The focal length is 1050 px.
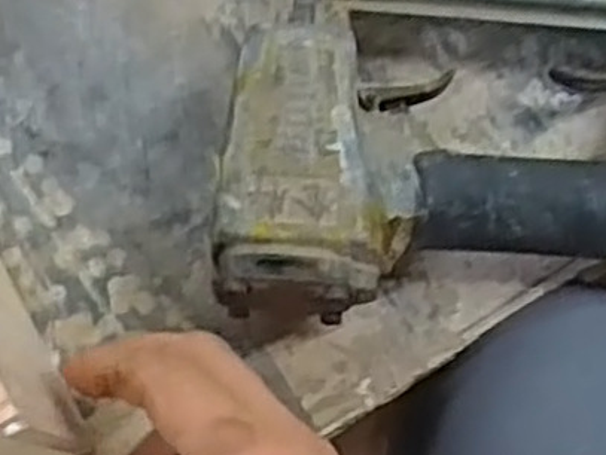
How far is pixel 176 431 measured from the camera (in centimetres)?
32.3

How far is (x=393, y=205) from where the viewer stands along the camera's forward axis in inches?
15.18

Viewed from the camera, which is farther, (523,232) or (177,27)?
(177,27)

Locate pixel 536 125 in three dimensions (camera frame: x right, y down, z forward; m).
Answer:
(0.096, -0.041, 0.437)

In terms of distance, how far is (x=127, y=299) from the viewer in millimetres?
423

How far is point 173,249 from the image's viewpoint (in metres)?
0.427

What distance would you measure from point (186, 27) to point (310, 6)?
68 mm

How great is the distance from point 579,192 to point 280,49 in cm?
12.1

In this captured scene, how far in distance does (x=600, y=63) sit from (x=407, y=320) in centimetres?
13.2

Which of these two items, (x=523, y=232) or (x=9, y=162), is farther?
(x=9, y=162)

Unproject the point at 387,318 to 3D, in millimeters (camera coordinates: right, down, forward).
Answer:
(34, 37, 420)

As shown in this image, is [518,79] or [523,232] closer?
[523,232]

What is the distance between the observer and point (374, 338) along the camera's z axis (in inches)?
16.45

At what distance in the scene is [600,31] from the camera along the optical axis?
43.7 centimetres

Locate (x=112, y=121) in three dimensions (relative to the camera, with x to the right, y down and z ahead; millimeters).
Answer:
(-79, -43, 442)

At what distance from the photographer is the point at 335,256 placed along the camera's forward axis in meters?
0.368

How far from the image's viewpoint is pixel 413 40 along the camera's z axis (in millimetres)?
447

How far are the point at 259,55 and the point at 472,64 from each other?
0.335 ft

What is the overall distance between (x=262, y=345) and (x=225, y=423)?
0.100 meters

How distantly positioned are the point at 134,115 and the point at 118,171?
0.082 ft

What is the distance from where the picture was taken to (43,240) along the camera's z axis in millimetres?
428
